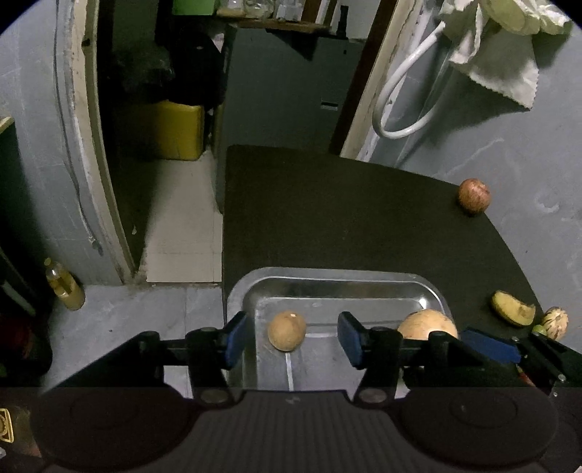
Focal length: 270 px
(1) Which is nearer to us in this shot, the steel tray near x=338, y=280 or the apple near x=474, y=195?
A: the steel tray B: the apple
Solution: A: the steel tray
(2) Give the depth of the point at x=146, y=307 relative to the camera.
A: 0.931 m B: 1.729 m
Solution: A: 0.931 m
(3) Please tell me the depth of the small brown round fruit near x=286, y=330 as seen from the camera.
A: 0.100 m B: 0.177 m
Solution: B: 0.177 m
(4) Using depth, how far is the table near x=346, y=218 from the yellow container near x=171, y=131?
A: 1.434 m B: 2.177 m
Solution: A: 1.434 m
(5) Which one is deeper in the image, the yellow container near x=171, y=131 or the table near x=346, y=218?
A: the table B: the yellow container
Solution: B: the yellow container
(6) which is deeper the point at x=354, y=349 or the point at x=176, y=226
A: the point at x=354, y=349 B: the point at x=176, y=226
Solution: B: the point at x=176, y=226
